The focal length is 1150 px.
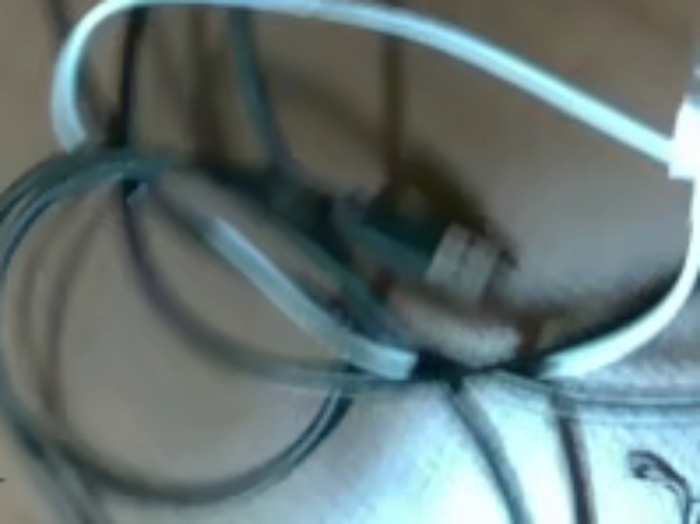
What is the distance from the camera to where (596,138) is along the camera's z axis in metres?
0.235

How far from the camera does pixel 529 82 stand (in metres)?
0.239

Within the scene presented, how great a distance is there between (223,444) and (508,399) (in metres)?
0.080

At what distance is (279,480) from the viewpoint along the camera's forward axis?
28.5 cm

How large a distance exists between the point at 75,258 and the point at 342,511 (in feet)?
0.331

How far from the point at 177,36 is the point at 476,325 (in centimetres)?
10.4

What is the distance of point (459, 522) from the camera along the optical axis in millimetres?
262

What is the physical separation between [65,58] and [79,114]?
1.5 centimetres

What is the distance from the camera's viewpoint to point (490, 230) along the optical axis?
0.249 metres

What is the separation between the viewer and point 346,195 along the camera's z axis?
0.265m

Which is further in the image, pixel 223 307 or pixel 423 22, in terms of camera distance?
pixel 223 307

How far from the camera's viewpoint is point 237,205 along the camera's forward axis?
0.281 meters

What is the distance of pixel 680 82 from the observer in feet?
0.740

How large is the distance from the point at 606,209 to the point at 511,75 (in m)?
0.034

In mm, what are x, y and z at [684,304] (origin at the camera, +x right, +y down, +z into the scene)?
(66, 8, 231)

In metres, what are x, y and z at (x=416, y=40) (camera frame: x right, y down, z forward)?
(0.014, -0.049, 0.251)

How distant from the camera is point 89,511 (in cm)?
31.9

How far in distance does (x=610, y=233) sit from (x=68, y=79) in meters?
0.150

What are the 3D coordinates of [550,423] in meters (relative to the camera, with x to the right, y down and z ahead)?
(0.042, 0.034, 0.248)
